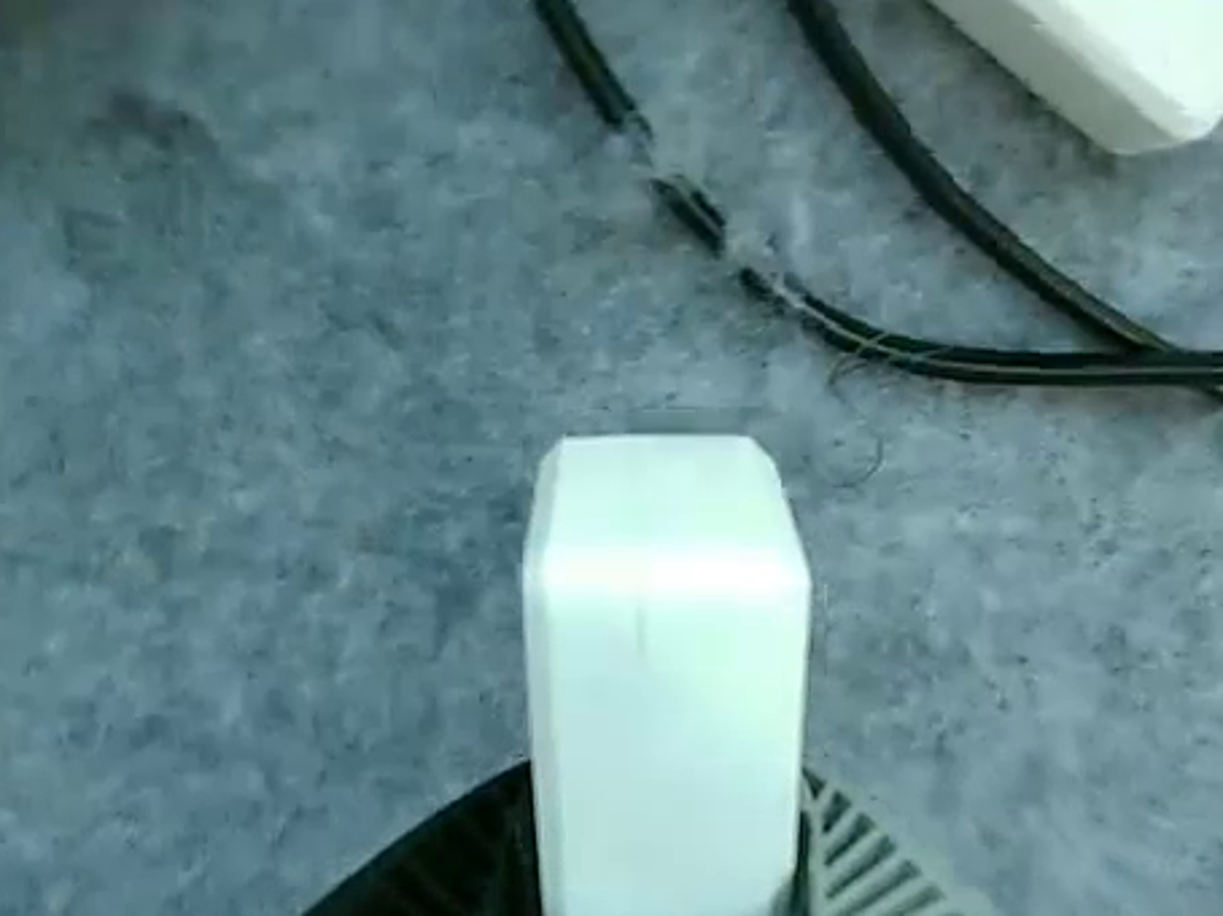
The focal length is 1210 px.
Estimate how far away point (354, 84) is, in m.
0.14
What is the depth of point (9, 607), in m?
0.16
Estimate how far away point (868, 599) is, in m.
0.16
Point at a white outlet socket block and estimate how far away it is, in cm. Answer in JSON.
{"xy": [666, 712], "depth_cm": 10.1}
